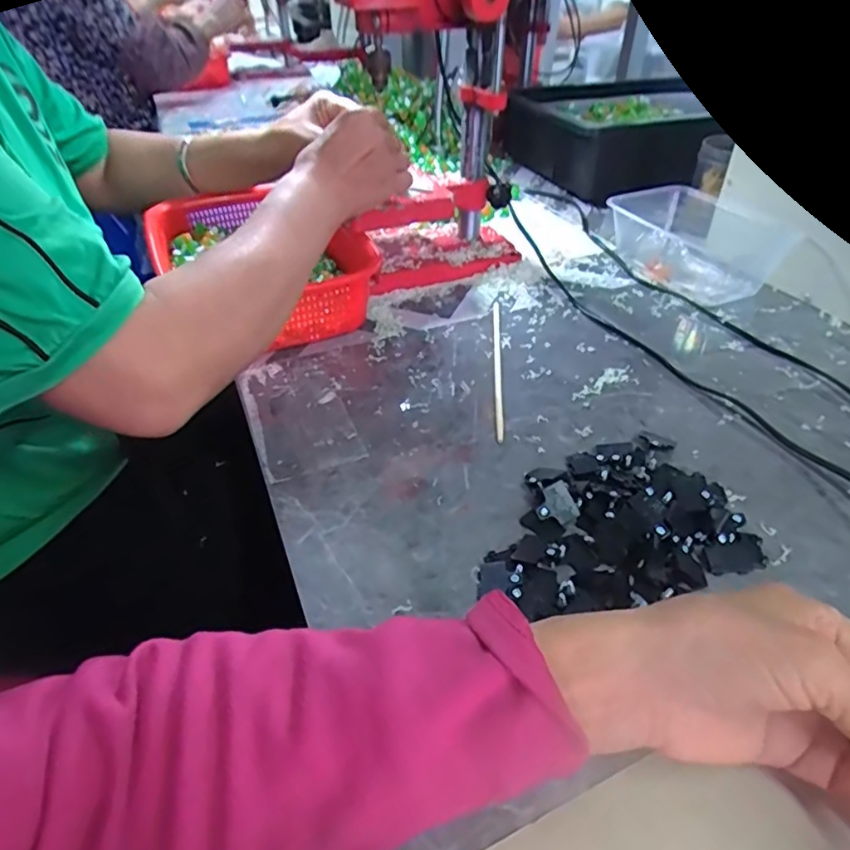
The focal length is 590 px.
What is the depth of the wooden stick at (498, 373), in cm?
48.8
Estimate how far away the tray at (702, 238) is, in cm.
60.7
